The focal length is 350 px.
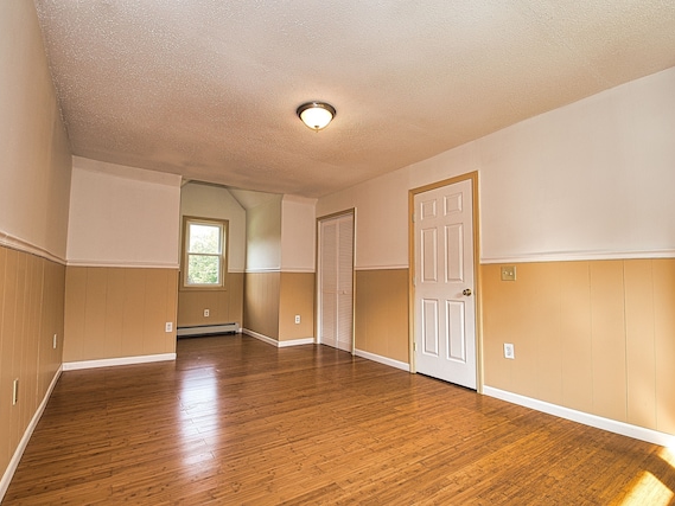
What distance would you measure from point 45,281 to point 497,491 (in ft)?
10.3

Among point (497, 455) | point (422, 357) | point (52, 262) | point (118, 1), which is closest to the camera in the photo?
point (118, 1)

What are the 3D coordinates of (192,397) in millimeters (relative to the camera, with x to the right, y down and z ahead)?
(-1223, 1222, 2962)

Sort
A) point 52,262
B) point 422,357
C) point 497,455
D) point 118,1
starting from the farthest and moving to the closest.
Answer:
1. point 422,357
2. point 52,262
3. point 497,455
4. point 118,1

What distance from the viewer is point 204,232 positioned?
20.2ft

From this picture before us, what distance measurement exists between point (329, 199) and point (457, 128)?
264 centimetres

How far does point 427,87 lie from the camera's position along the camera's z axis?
93.3 inches

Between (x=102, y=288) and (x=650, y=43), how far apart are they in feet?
16.8

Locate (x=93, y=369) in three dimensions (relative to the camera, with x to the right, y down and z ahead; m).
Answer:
(-2.67, 1.27, 3.84)

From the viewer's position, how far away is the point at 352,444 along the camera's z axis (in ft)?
6.97

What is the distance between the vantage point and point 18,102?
1624mm

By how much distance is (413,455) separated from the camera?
6.54ft

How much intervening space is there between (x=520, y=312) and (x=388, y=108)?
194cm

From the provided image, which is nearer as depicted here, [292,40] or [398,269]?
[292,40]

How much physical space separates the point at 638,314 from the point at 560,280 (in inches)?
19.6

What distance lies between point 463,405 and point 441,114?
2.33 m

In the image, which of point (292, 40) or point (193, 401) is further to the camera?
point (193, 401)

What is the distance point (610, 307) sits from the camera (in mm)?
2330

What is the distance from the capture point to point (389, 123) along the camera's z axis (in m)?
2.93

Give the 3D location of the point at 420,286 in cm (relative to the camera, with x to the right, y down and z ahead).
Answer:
(89, 36, 374)

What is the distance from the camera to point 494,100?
2.54 meters

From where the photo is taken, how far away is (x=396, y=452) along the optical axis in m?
2.04

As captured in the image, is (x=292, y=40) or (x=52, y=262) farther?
(x=52, y=262)
